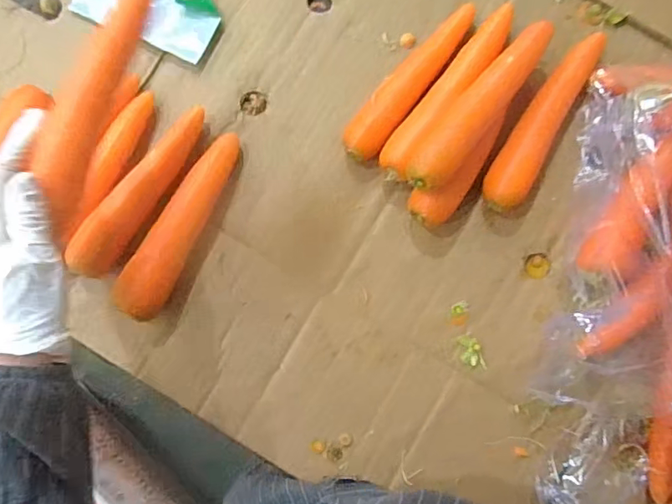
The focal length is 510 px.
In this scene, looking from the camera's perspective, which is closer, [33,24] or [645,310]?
[645,310]

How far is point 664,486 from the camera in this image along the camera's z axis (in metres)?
0.413

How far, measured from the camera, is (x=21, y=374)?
28.0 cm

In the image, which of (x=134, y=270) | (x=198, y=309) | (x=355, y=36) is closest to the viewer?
(x=134, y=270)

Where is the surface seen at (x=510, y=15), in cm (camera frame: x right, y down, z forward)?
(15.4, -21.0, 47.6)

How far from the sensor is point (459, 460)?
42.6 cm

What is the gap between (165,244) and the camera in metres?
0.419

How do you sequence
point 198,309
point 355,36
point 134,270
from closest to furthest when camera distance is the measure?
1. point 134,270
2. point 198,309
3. point 355,36

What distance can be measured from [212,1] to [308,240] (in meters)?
0.242

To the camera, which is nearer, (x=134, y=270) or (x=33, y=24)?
(x=134, y=270)

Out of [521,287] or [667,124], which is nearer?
[667,124]

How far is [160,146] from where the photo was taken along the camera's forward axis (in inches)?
17.51

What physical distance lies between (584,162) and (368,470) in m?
0.330

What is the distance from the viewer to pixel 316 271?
1.492 ft

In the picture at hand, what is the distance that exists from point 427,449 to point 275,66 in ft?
1.223

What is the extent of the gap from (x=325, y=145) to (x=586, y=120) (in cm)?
23.4

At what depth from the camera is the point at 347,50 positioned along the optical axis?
0.490m

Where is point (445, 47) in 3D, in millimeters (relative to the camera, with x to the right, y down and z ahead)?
(97, -181, 469)

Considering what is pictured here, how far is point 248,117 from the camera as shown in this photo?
1.561 feet

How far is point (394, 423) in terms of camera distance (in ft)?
1.421

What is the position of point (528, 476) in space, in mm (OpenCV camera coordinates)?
(160, 188, 426)

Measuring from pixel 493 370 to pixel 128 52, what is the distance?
1.260ft

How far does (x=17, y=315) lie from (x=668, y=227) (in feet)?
1.485
